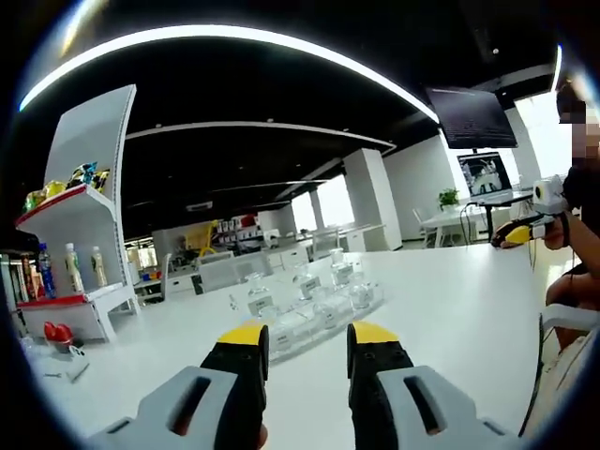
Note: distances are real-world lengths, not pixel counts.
point-to-point distance the spot at pixel (371,292)–the spot at pixel (298,316): 0.2 meters
farther object (the spot at pixel (352,206) | the spot at pixel (412,98)): The spot at pixel (352,206)
the spot at pixel (298,316)/the spot at pixel (354,189) farther from lens: The spot at pixel (354,189)
nearer the camera, the spot at pixel (371,292) or the spot at pixel (432,118): The spot at pixel (371,292)
sensor-to-spot at pixel (288,266) distance: 2.6 meters
